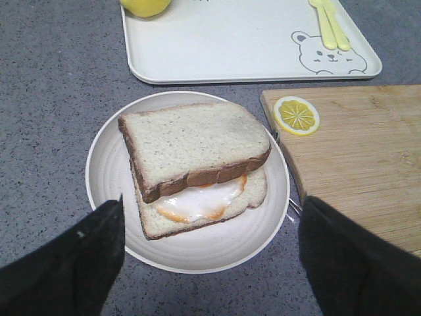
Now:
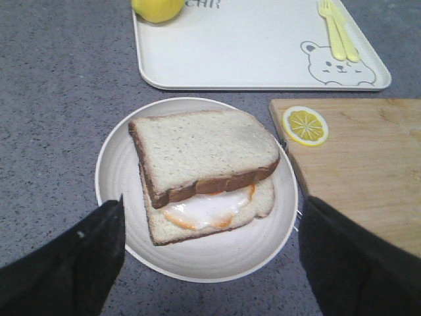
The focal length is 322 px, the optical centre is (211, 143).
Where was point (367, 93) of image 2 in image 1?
[358, 81]
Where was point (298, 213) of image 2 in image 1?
[290, 202]
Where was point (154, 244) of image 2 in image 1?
[147, 238]
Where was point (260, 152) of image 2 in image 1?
[251, 143]
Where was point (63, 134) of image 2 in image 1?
[53, 132]
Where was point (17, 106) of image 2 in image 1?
[6, 105]
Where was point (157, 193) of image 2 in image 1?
[148, 188]
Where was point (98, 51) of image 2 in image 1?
[86, 48]
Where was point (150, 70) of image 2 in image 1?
[140, 65]
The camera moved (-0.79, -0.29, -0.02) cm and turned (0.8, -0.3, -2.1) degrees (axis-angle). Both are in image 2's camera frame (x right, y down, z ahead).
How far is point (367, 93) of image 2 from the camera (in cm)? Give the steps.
Same point in image 1: (358, 81)
Lens distortion: small
Corrected for the turn = (358, 81) rotated by (-0.8, 0.3, 2.1) degrees = (362, 91)
Shift in x = 362 - 367 = -5 px, too small to triangulate
Estimated depth ≈ 47.9 cm
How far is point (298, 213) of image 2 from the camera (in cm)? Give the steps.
Same point in image 1: (290, 202)
Lens distortion: small
Corrected for the turn = (290, 202) rotated by (-0.8, 0.3, 2.1) degrees = (290, 210)
Shift in x = 290 - 298 = -8 px, too small to triangulate
Estimated depth ≈ 33.8 cm
